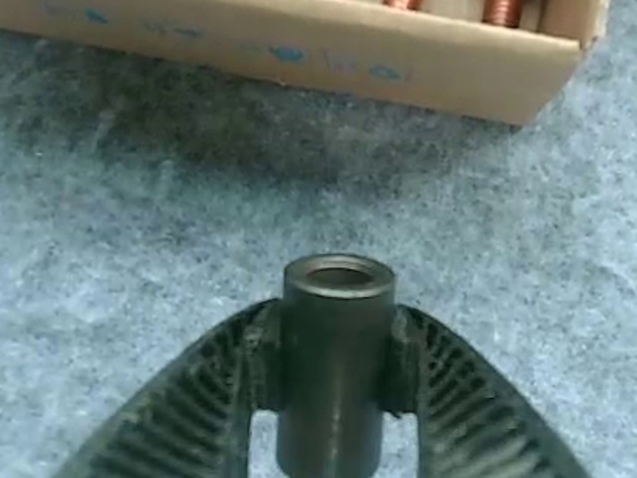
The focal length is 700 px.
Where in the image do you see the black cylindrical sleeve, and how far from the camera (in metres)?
[331,421], 0.117 metres

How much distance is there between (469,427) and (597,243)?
0.096m

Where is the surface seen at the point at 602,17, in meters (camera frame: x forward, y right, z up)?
(0.129, 0.055, 0.043)

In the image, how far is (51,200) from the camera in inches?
7.40

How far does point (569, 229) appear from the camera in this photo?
0.567 feet

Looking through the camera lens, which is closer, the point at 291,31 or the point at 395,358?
the point at 395,358

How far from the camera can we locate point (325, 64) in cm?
16.0

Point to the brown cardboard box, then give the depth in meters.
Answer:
(279, 50), 0.156 meters

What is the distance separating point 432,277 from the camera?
0.175 m

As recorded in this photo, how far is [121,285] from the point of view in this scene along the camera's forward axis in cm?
18.4

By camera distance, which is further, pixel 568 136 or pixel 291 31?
pixel 568 136

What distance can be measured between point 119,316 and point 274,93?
69 millimetres

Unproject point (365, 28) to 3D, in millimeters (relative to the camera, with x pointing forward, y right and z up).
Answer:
(132, 9, 41)

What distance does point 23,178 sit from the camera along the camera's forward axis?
18.9cm

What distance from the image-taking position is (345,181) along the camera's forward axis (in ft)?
0.592

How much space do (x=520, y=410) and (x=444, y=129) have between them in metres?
0.099

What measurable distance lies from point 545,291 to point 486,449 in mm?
91

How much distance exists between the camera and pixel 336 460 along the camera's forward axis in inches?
4.68

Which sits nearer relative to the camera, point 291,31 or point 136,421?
point 136,421
